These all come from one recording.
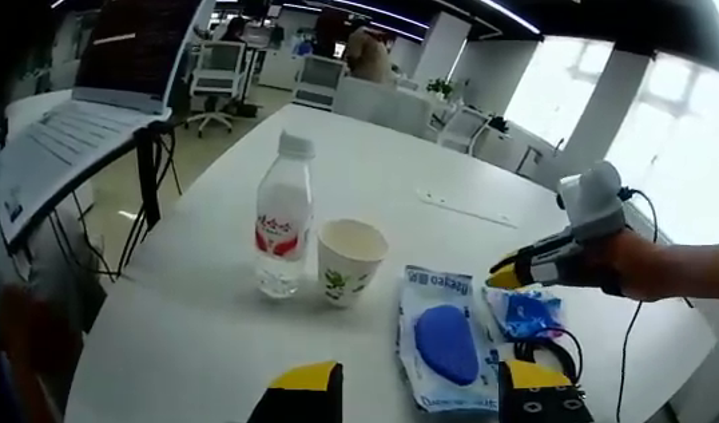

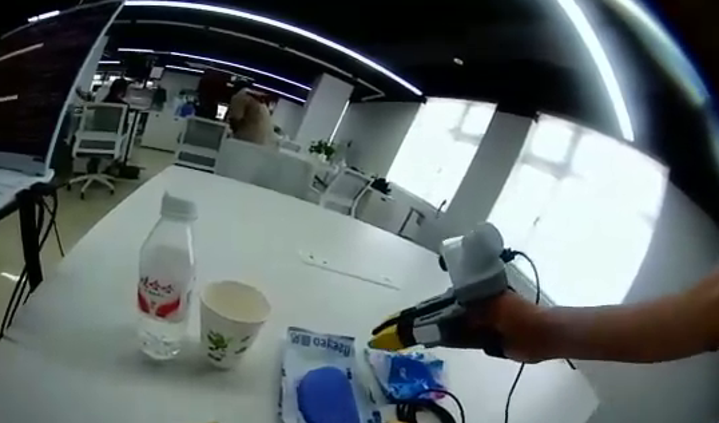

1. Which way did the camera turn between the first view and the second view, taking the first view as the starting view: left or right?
right
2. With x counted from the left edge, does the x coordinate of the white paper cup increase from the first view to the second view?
no
